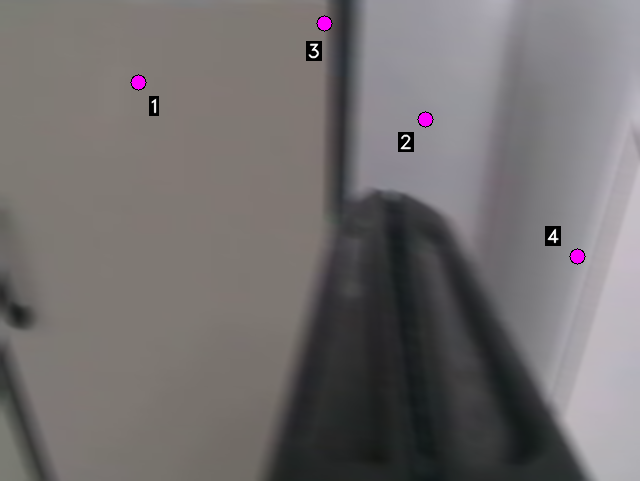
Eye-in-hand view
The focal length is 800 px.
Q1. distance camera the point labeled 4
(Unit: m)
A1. 0.607

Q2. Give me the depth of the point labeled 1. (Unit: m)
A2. 0.525

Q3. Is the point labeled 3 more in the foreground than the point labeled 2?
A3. Yes

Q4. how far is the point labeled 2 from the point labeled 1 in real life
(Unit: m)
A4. 0.405

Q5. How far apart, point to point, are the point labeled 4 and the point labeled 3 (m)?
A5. 0.267

